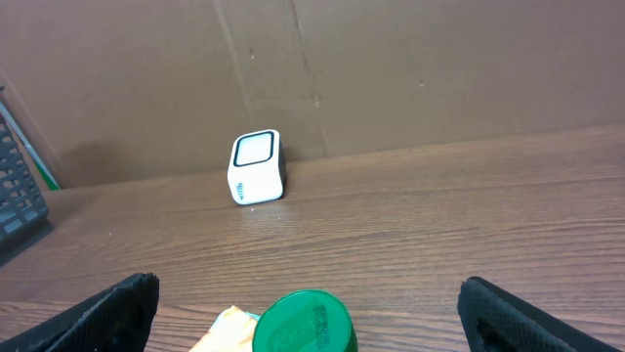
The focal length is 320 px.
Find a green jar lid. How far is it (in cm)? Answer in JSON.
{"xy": [305, 324], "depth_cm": 20.4}
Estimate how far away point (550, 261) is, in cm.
29.9
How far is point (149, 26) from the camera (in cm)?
61.6
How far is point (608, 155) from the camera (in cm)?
42.7
